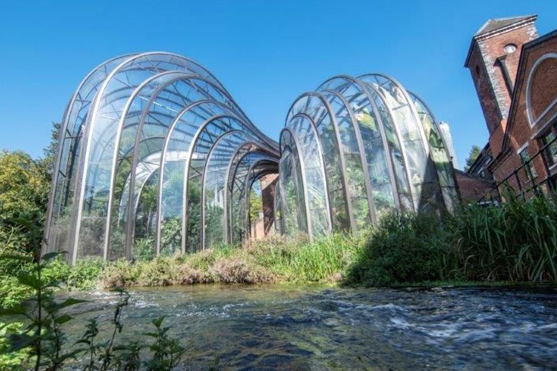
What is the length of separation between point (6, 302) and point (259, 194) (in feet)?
81.2

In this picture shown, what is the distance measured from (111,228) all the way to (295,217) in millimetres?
6667

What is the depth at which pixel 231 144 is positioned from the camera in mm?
17345

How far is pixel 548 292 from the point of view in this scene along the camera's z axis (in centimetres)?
356

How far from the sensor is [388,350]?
1954 millimetres

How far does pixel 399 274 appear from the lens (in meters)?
5.63

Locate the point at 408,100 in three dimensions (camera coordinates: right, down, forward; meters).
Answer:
(4.13, -2.74, 10.60)

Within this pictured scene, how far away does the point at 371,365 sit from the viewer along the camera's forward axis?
172cm

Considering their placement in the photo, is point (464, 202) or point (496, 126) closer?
point (464, 202)

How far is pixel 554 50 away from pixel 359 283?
41.0ft

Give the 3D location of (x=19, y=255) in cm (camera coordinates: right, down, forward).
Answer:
(-75, 20, 84)

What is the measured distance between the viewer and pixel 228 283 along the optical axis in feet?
25.6

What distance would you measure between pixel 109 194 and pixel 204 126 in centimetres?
557

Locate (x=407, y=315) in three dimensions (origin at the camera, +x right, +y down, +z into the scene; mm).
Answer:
(1135, 1166, 2888)

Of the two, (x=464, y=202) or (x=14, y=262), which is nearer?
(x=14, y=262)

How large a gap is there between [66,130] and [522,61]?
60.5ft

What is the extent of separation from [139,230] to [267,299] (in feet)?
28.5

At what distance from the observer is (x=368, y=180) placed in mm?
9674

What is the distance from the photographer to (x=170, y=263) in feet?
29.6

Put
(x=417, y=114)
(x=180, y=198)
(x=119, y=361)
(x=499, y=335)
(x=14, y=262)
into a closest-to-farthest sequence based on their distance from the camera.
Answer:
(x=119, y=361), (x=499, y=335), (x=14, y=262), (x=417, y=114), (x=180, y=198)

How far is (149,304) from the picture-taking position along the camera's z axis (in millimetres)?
4488

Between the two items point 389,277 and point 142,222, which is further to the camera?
point 142,222

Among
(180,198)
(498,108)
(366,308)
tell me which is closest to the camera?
(366,308)
